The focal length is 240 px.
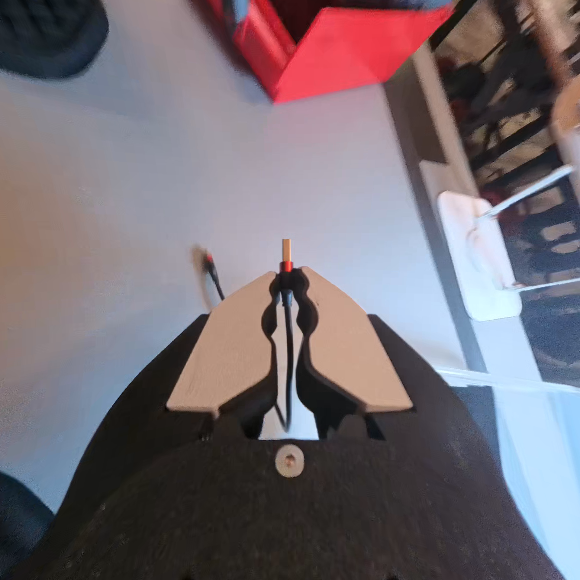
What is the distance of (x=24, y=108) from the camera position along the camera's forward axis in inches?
7.58

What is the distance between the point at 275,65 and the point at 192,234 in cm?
20.1

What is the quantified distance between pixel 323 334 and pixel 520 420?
483mm

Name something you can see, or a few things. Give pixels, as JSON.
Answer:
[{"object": "usb cable", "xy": [288, 329]}]

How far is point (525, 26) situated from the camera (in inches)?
47.37

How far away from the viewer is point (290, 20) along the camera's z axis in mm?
323

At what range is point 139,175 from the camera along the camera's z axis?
0.22 m

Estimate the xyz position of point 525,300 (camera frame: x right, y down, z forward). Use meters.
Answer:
(1.713, 0.078, 1.770)

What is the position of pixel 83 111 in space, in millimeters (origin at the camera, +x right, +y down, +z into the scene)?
(-179, -155, 210)

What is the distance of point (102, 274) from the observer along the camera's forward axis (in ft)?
0.62

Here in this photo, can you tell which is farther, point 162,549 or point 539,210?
point 539,210

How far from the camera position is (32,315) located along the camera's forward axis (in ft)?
0.55

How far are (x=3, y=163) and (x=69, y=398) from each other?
0.584 feet

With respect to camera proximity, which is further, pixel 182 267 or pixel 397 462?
pixel 182 267

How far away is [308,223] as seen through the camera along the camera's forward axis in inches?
11.33

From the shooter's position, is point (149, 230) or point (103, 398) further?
point (149, 230)

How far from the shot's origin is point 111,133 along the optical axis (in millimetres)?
216

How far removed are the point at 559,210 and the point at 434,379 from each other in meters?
2.26
